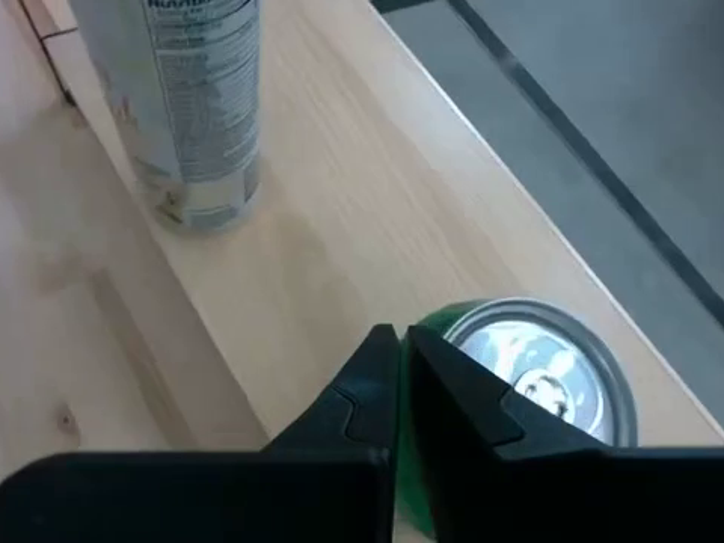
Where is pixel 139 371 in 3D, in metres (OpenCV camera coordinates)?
(-0.116, 0.052, 0.255)

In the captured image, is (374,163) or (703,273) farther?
(703,273)

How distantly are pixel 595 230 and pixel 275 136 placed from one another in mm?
1331

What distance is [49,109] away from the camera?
12.06 inches

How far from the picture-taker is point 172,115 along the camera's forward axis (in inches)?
6.37

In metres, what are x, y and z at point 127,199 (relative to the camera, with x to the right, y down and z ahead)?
(-0.140, -0.043, 0.292)

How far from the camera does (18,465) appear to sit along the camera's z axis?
229 mm

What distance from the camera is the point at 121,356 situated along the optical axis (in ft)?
0.841

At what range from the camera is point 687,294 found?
53.63 inches

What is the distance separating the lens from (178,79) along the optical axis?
5.84 inches

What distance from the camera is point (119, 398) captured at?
0.814ft

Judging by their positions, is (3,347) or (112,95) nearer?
(112,95)

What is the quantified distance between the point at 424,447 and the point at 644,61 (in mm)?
2090

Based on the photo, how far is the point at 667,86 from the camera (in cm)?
170.4

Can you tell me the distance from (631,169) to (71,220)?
1.622 metres

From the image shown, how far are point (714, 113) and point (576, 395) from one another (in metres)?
2.067

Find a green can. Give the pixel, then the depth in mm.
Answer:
[549,370], 115 mm

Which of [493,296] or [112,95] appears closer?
[112,95]
